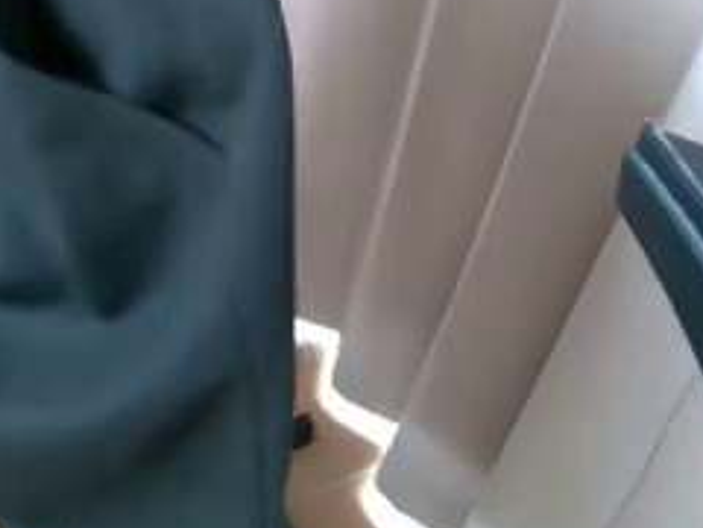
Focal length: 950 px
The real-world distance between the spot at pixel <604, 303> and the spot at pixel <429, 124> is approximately 31.2 cm.
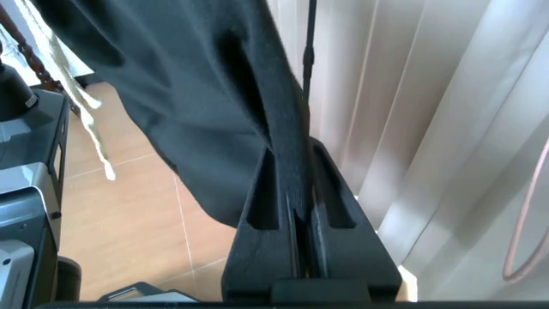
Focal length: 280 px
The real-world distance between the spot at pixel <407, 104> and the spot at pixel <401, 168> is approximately 24.9 cm.
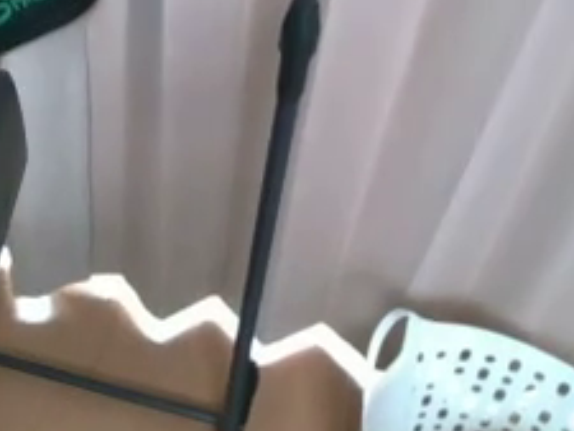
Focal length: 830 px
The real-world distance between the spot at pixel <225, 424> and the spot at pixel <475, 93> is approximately 60.0 cm.
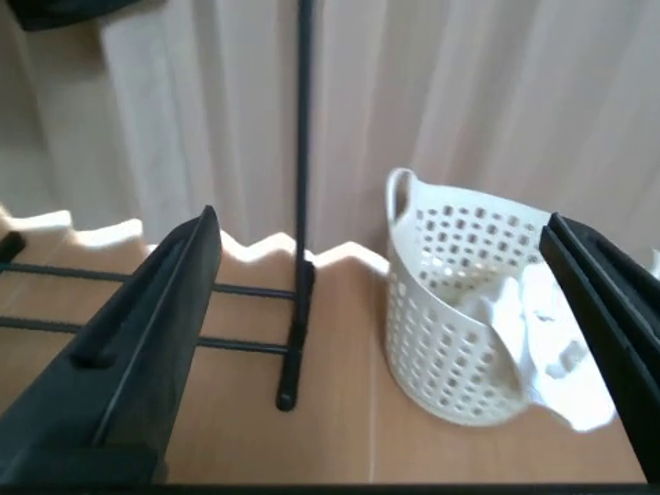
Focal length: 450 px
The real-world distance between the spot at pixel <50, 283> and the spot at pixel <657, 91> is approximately 146.0 cm.
